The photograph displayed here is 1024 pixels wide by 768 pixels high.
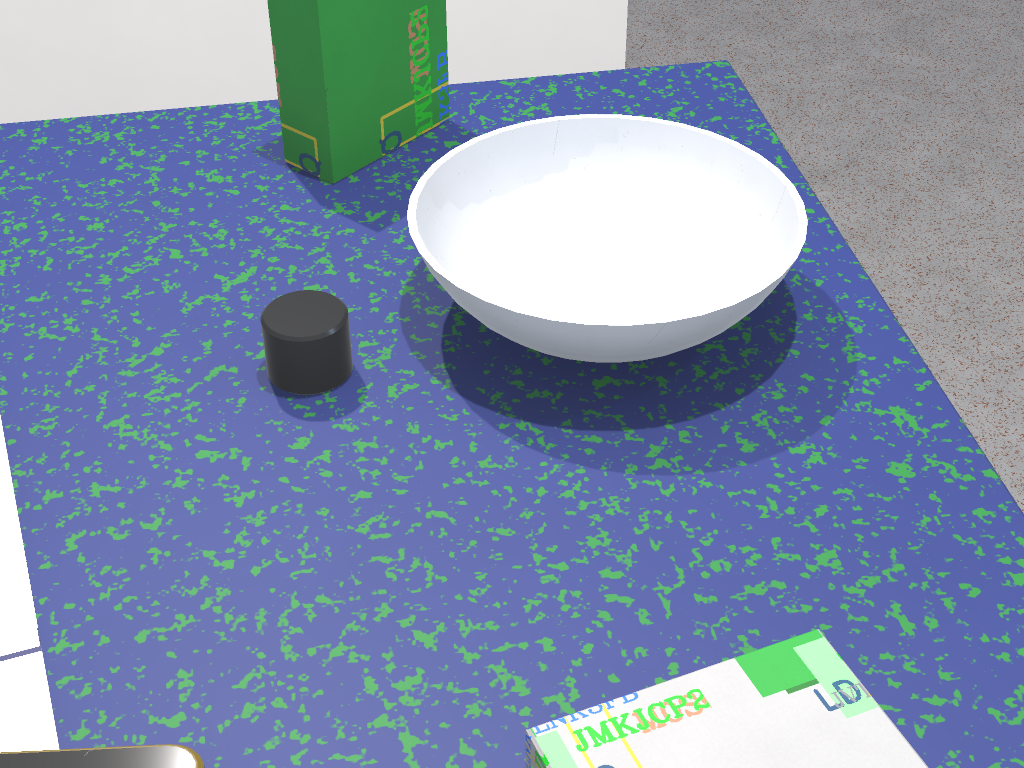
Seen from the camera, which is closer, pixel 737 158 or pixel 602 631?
pixel 602 631

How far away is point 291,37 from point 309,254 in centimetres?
9.0

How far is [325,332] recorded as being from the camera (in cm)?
52.2

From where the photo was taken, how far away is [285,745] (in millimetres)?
415

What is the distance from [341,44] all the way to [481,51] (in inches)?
14.35

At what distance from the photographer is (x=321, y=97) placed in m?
0.624

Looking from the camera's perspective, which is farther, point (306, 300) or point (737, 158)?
point (737, 158)

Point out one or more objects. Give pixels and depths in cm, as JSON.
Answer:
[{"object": "bowl", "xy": [606, 233], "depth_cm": 60.5}]

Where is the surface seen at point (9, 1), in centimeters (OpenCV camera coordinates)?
(-29.3, -22.3, 89.7)

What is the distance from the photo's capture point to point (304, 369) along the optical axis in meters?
0.527

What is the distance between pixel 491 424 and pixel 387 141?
7.50 inches

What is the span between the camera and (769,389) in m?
0.537

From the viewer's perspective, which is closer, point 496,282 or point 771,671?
point 771,671

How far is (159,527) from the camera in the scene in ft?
1.585

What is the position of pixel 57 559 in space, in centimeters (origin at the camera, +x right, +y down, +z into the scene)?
(-14.0, 5.4, 47.2)

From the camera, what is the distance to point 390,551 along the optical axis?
474 millimetres

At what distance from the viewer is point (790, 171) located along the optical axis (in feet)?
2.148

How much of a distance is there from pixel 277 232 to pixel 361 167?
5.8 cm
